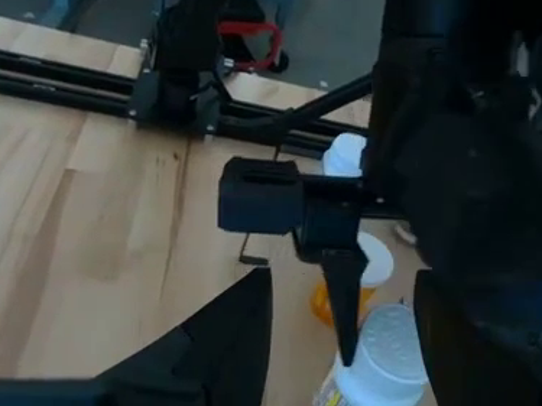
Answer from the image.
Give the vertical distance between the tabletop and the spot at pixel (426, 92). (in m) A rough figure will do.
Approx. 0.38 meters
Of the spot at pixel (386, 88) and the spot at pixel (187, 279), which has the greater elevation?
The spot at pixel (386, 88)
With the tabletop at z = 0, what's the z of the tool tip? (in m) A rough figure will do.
Approx. 0.37 meters
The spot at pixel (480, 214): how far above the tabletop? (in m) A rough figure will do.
Approx. 0.37 meters
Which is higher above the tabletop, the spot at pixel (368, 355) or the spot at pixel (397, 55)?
The spot at pixel (397, 55)
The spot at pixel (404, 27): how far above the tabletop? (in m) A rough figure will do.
Approx. 0.39 meters
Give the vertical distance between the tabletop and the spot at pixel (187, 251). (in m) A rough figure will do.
Approx. 0.00 meters
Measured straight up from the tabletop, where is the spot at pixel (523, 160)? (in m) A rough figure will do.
Approx. 0.38 meters
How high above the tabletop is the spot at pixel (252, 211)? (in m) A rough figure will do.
Approx. 0.32 meters
